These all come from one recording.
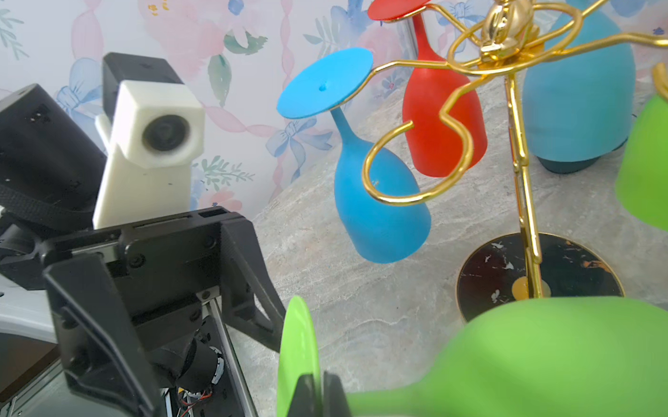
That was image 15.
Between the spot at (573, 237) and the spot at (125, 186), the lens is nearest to the spot at (125, 186).
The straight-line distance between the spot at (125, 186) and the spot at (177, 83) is 56 millimetres.
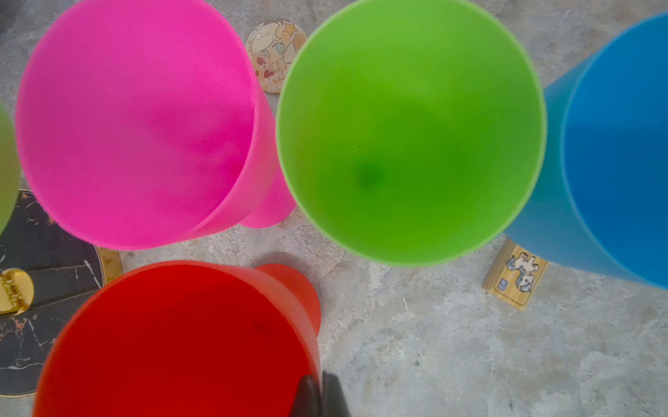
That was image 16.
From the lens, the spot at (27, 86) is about 103 millimetres away.
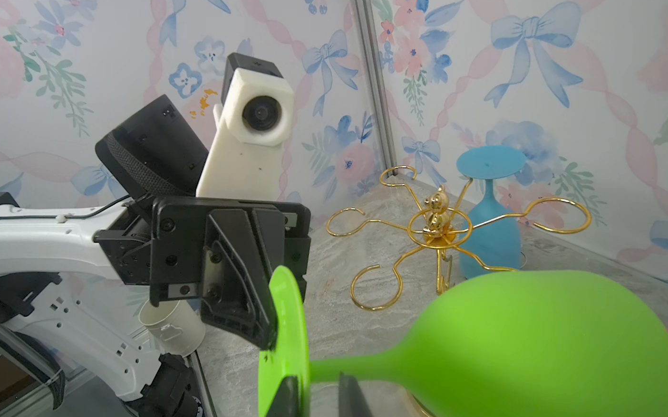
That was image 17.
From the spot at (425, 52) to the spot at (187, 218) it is 735 millimetres.
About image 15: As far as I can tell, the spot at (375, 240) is 292 millimetres from the camera.
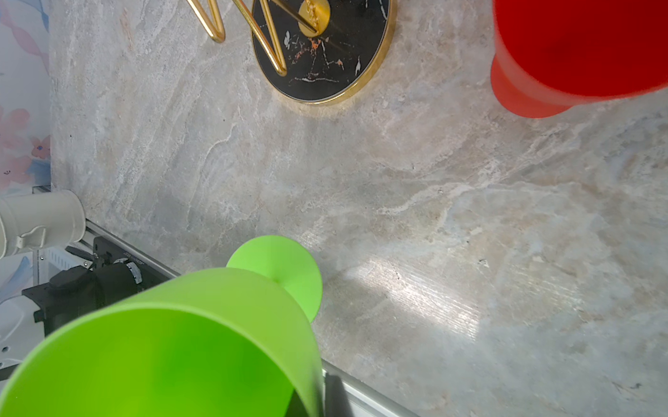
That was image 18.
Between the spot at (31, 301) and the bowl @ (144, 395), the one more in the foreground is the bowl @ (144, 395).
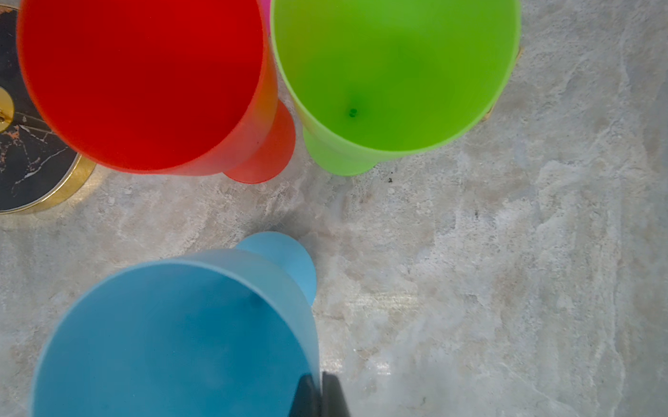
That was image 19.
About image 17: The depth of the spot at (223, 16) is 646 millimetres.
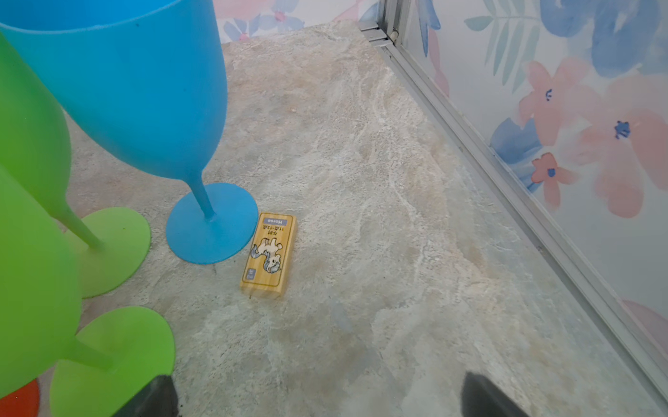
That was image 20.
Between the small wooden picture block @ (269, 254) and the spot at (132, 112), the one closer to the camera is the spot at (132, 112).
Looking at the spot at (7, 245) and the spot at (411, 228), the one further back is the spot at (411, 228).
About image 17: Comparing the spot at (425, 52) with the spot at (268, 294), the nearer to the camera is the spot at (268, 294).
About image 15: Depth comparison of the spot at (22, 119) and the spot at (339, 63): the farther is the spot at (339, 63).
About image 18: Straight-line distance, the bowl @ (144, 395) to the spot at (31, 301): 397 millimetres.
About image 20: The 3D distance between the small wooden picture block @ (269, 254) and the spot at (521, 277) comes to 184 millimetres.
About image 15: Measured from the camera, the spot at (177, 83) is 149 millimetres away.
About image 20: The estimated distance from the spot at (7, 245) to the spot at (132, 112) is 65 millimetres.
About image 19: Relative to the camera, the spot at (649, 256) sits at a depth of 288 millimetres.
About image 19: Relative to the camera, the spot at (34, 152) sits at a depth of 240 millimetres.
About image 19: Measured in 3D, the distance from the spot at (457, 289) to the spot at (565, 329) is 99 millimetres.
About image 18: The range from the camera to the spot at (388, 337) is 360 millimetres.
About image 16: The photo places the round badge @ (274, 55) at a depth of 265 millimetres.
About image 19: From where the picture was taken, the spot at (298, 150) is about 271 millimetres away.
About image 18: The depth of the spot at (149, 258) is 497 millimetres.
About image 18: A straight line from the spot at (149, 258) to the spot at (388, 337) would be 386 millimetres long.
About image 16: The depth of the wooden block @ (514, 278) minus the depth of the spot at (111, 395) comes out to 144 millimetres.
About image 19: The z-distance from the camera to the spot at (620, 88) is 283 millimetres.
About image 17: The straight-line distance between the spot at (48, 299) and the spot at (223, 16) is 559 millimetres.
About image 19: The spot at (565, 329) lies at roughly 286 millimetres from the camera.
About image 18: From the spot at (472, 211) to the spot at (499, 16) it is 197 millimetres.
